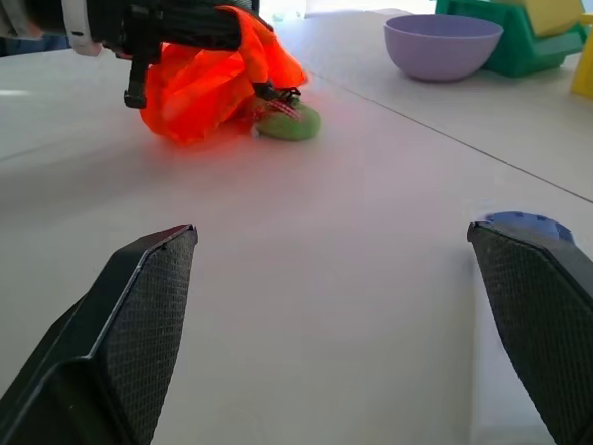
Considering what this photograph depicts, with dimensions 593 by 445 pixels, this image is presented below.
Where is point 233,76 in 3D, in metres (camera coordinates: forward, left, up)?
(0.296, 0.048, 0.110)

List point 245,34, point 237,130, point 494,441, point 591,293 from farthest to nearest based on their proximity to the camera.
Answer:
point 237,130 > point 245,34 > point 494,441 > point 591,293

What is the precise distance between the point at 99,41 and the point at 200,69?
2.77 inches

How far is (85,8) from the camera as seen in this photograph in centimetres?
22.5

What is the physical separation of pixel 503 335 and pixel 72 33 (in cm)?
26.9

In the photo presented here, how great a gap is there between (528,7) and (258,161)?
1.230 ft

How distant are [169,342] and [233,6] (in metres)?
0.249

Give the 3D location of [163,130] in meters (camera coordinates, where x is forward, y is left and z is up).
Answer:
(0.305, 0.102, 0.071)

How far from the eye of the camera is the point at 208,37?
0.260 meters

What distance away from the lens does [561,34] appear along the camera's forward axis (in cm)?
46.2

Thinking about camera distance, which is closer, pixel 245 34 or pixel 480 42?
pixel 245 34

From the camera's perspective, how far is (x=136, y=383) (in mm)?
65

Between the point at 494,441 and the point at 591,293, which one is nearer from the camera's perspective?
the point at 591,293

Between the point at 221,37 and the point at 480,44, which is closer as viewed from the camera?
the point at 221,37

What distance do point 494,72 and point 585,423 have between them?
1.679ft

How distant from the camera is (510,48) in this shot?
0.456 metres

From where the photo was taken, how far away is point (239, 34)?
263mm

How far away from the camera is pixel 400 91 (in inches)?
17.00

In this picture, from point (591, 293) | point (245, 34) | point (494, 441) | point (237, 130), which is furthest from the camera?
point (237, 130)

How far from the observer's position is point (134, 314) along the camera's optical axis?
0.066 m

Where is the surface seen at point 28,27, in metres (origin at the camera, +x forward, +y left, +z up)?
(0.235, 0.161, 0.117)

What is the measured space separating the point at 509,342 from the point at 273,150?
0.850ft

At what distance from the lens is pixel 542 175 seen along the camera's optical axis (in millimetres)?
283
